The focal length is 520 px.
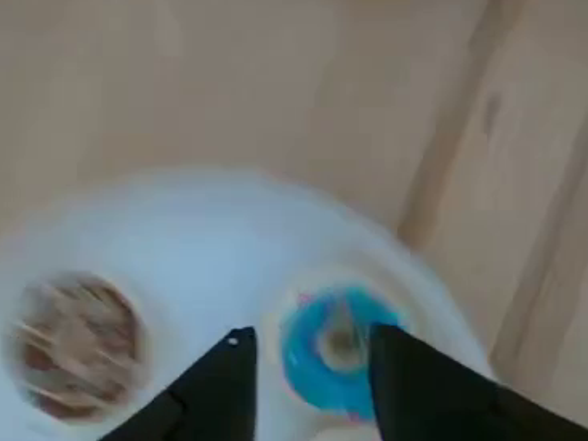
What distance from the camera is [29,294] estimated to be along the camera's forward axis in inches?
6.38

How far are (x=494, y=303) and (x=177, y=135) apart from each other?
0.127m

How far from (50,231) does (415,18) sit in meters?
0.146

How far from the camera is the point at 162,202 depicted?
166 mm

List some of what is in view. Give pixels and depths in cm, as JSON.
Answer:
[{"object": "white plate", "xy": [177, 258], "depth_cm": 17.1}, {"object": "small blue donut", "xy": [330, 343], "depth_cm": 16.4}, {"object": "small brown donut", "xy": [77, 343], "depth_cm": 16.1}]

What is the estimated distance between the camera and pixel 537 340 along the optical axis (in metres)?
0.185

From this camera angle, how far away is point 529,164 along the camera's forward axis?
189mm

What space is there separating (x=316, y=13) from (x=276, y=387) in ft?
0.429

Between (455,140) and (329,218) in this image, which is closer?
(329,218)

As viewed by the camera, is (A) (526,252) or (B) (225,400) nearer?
(B) (225,400)

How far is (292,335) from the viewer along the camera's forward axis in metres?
0.166

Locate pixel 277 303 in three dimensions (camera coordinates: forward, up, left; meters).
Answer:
(0.169, -0.027, 0.006)

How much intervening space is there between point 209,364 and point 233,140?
11.6cm

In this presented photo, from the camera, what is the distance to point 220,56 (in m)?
0.187

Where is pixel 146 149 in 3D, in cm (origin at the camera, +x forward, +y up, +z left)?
(18.4, 2.5, 5.3)

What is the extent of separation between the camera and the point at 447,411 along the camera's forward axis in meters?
0.070

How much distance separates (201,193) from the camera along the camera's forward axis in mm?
167
